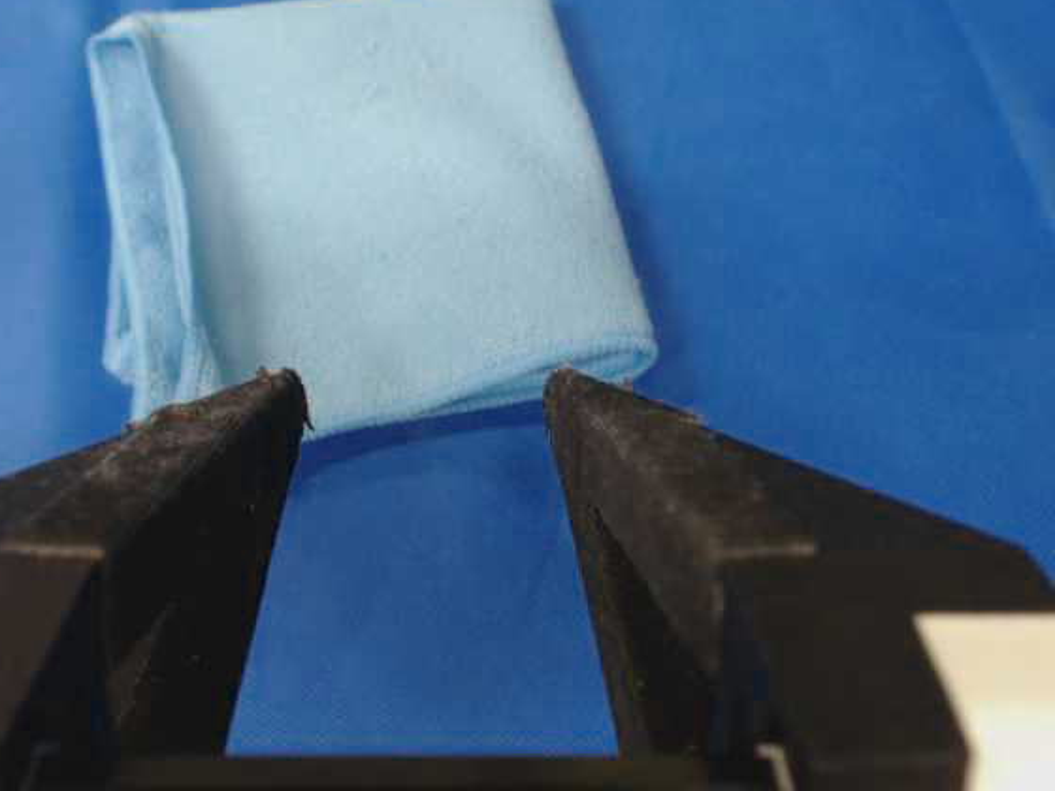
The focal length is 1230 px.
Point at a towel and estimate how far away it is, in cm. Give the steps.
Location: (358, 187)
Opposite edges: (114, 238), (606, 181)
Size in the image = √((606 − 114)² + (238 − 181)²) = 495 px
Actual size ≈ 14.0 cm
Depth = focal length × actual size ÷ size in the image = 1230 × 14.0 ÷ 495 = 34.8 cm
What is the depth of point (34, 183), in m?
0.368
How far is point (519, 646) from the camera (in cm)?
29.4
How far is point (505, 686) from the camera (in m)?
0.289
